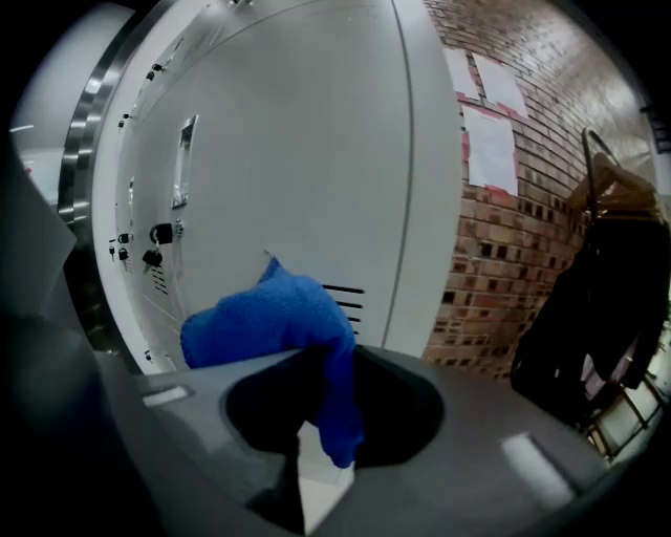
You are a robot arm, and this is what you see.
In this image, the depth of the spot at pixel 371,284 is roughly 10.9 cm.
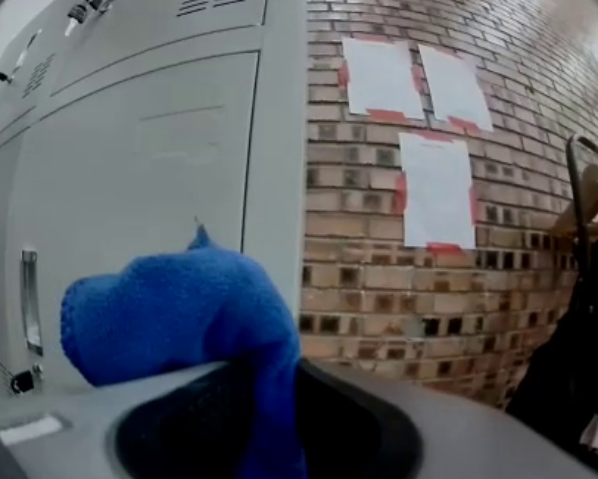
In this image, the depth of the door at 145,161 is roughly 12.6 cm.
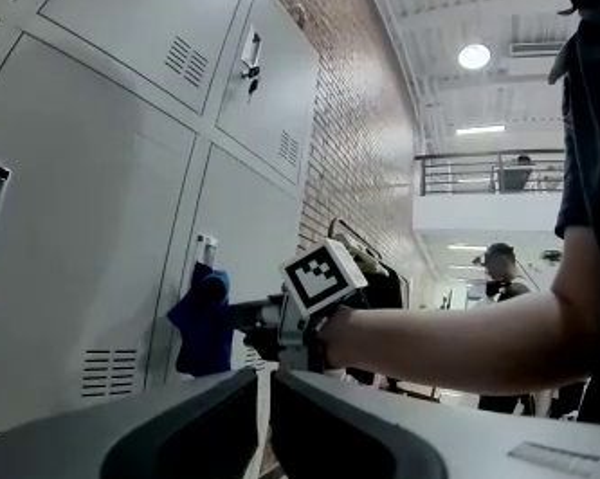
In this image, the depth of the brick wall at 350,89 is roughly 218.4 cm.
